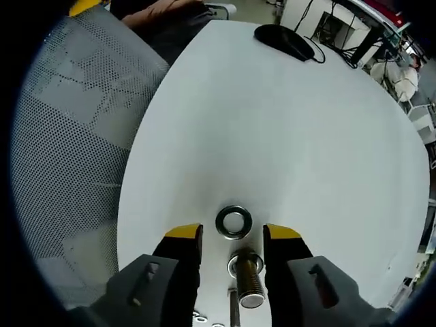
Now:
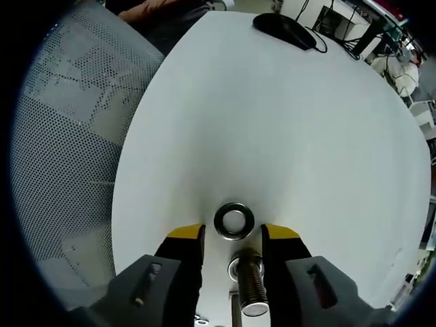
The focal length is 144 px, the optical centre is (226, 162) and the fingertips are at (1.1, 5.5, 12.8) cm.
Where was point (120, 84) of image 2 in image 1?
[121, 88]
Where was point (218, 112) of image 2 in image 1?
[220, 120]
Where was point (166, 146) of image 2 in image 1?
[171, 152]
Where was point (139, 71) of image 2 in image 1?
[141, 75]
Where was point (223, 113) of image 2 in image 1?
[224, 121]
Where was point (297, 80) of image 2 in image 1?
[294, 90]
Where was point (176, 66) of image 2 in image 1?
[182, 73]
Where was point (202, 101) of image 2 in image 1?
[206, 109]
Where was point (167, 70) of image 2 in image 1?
[170, 77]
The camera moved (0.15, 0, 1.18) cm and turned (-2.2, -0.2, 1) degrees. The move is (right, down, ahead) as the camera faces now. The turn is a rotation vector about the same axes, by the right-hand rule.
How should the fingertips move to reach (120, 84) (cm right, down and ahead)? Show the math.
Match in image 1: (121, 88)
Lens distortion: too large to triangulate
Depth by eye ≈ 13.3 cm
Right of the camera ≈ -14.5 cm
Down from the camera ≈ -10.5 cm
From the fingertips = (right, down, depth) - fingertips = (-14.5, -10.5, 13.3) - (1.1, 5.5, 12.8) = (-15.6, -16.0, 0.5) cm
Between the fingers? no
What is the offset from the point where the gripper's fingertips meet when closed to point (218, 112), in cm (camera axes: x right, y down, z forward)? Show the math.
Match in image 1: (220, 120)
Lens distortion: small
With the camera's turn undone = (220, 120) rotated by (2.2, 0.2, -1) degrees = (220, 114)
Shift in x = 220 - 218 = 2 px, too small to triangulate
Depth by eye ≈ 14.1 cm
Right of the camera ≈ -0.9 cm
Down from the camera ≈ -5.1 cm
From the fingertips = (right, down, depth) - fingertips = (-0.9, -5.1, 14.1) - (1.1, 5.5, 12.8) = (-2.0, -10.6, 1.3) cm
Between the fingers? no
